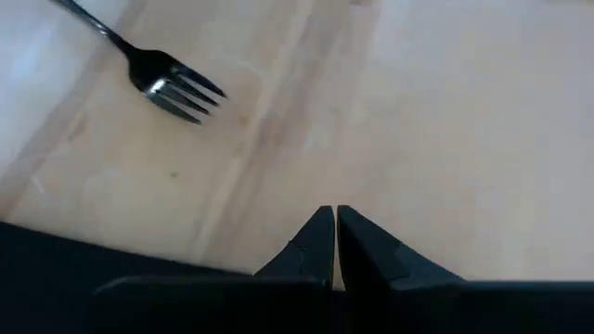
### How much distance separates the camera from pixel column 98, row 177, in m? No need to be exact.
About 0.14 m

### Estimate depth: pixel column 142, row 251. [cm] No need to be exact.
About 13 cm

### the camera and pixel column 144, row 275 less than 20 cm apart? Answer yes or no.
Yes

